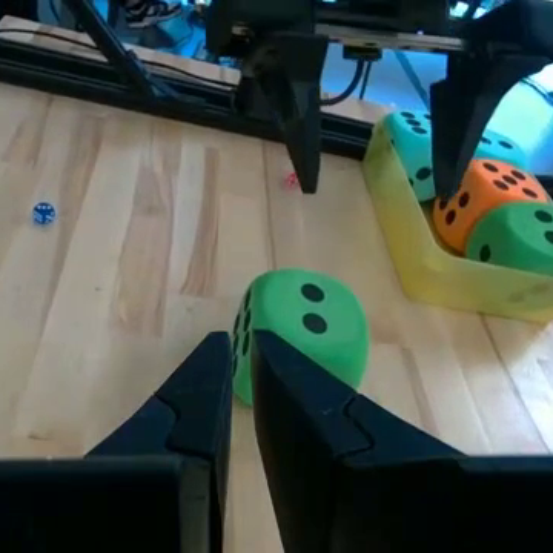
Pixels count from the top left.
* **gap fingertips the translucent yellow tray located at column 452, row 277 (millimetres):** 408
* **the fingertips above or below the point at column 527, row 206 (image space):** below
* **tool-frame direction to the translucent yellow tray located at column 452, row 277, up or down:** down
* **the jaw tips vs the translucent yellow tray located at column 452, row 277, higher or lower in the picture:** lower
